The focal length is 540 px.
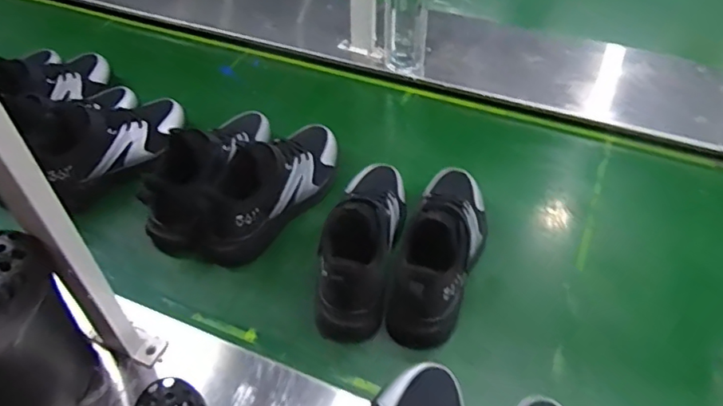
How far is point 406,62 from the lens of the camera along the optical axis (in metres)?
0.975

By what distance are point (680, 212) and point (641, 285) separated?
16.6cm

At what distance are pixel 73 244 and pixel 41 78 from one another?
0.539 m

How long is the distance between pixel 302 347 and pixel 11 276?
315 mm

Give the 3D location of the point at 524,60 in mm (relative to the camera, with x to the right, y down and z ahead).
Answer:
(336, -294, 1116)

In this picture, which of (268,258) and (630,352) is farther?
(268,258)

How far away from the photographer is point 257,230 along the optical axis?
70.1 centimetres

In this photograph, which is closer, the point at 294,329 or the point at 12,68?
the point at 294,329

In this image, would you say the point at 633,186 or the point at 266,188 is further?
the point at 633,186

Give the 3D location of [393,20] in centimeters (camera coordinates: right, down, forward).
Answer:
(5.3, -30.9, 91.9)

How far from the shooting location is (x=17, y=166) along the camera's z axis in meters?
0.400

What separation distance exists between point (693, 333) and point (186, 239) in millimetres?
636

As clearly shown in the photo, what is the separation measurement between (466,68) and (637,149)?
15.07 inches

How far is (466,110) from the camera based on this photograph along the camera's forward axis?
0.955 metres

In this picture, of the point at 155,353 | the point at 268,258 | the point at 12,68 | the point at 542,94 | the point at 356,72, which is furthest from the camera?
the point at 542,94

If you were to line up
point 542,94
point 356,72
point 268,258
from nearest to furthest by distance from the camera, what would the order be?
point 268,258 → point 356,72 → point 542,94

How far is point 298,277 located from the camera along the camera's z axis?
0.715m

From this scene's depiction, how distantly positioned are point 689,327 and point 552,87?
0.630m

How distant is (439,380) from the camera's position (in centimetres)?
51.0

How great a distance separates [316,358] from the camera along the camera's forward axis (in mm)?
614

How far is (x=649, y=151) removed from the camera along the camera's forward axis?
84.6 centimetres

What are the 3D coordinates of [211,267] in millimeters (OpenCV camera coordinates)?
(-202, 87, 722)

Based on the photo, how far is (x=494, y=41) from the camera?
1.088 m
